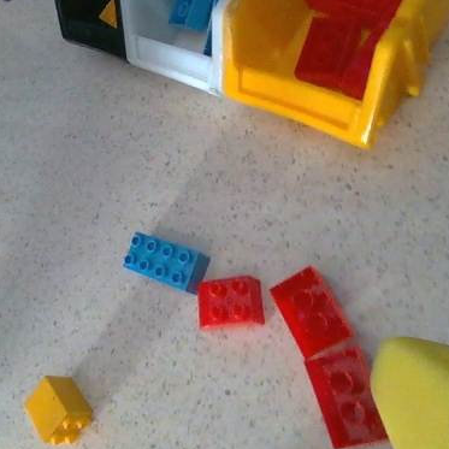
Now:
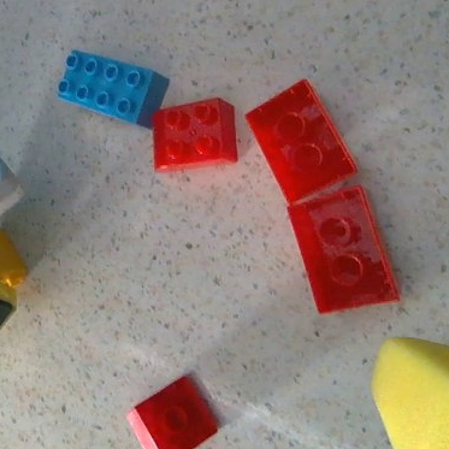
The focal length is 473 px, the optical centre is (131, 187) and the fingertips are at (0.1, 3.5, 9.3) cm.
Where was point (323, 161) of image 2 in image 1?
[328, 327]
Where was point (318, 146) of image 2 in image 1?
[324, 315]
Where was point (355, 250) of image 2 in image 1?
[358, 398]
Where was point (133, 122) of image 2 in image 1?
[182, 289]
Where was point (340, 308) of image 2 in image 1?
[350, 447]
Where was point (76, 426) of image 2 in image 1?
out of view
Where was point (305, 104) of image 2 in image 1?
[312, 283]
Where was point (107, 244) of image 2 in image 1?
[159, 389]
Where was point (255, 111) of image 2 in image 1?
[276, 287]
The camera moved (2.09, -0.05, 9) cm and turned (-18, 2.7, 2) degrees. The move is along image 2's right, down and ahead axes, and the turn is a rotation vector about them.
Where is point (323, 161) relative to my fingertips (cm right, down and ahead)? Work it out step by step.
Match in image 1: (328, 327)
Lens distortion: small
With the camera's turn undone = (328, 327) rotated by (18, -2.7, -2) degrees = (297, 167)
Disparity in x = 297 - 323 = -26 px
Pixels from centre = 297 - 131 = 166 px
Depth = (focal length * move right - pixels from centre * move ahead) / disparity = (473 * 2.09 - 166 * 9) / (-26) = (988.57 - 1494) / (-26) = -505.43 / (-26) = 19.4 cm
Right of the camera = (x - centre x) * depth / focal length = (323 - 131) * 19.4 / 473 = 7.9 cm
Down from the camera = (y - centre y) * depth / focal length = (161 - 187) * 19.4 / 473 = -1.1 cm
Offset = (right, down, depth) - fingertips = (7.9, -1.1, 19.4) - (0.1, 3.5, 9.3) = (7.8, -4.6, 10.1) cm
Between the fingers? no
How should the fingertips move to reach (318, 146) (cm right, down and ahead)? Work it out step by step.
Match in image 1: (324, 315)
Lens distortion: small
With the camera's turn undone = (324, 315) rotated by (18, -2.7, -2) degrees = (294, 156)
Disparity in x = 294 - 318 = -24 px
Pixels from centre = 294 - 131 = 163 px
Depth = (focal length * move right - pixels from centre * move ahead) / disparity = (473 * 2.09 - 163 * 9) / (-24) = (988.57 - 1467) / (-24) = -478.43 / (-24) = 19.9 cm
Right of the camera = (x - centre x) * depth / focal length = (318 - 131) * 19.9 / 473 = 7.9 cm
Down from the camera = (y - centre y) * depth / focal length = (146 - 187) * 19.9 / 473 = -1.7 cm
Offset = (right, down, depth) - fingertips = (7.9, -1.7, 19.9) - (0.1, 3.5, 9.3) = (7.8, -5.2, 10.6) cm
Between the fingers? no
